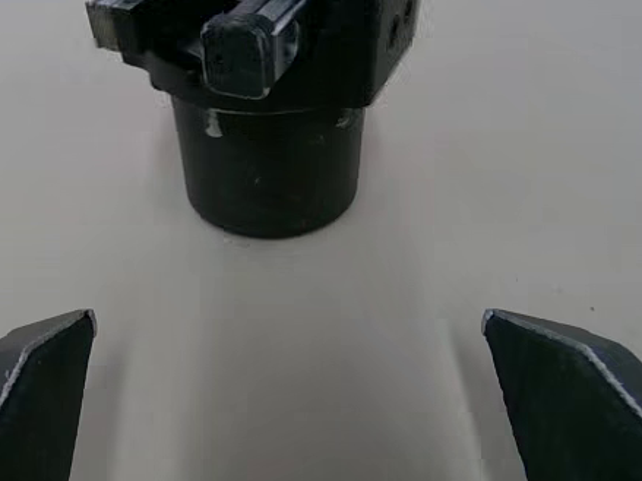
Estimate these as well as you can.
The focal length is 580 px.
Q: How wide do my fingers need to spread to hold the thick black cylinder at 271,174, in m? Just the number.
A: 0.04
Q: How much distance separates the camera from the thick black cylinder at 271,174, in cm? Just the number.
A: 13
